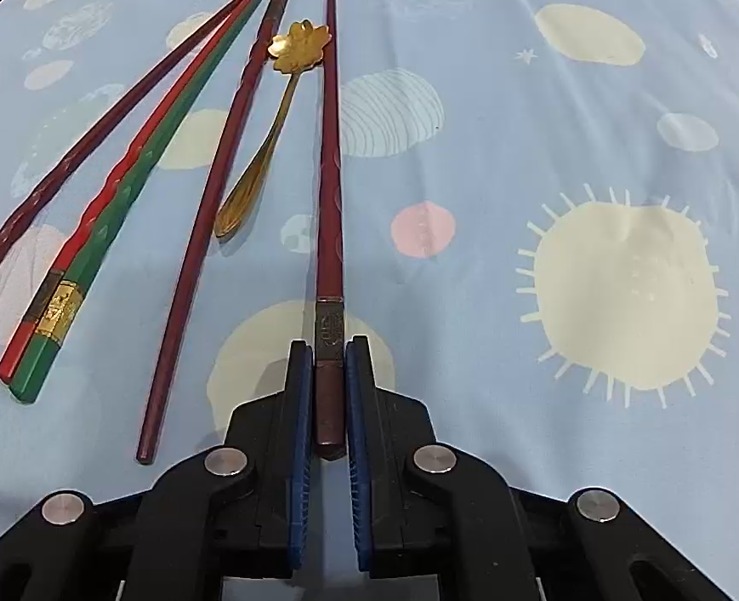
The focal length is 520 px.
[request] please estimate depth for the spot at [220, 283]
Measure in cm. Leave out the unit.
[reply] 14.6
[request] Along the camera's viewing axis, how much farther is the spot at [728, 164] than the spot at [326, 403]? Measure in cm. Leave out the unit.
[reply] 4.1
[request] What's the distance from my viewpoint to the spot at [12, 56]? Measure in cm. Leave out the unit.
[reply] 24.9
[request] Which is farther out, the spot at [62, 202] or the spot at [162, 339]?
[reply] spot at [62, 202]
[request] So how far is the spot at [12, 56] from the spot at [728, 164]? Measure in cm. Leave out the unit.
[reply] 38.3
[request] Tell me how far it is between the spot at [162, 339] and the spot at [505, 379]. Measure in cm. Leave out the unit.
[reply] 9.1
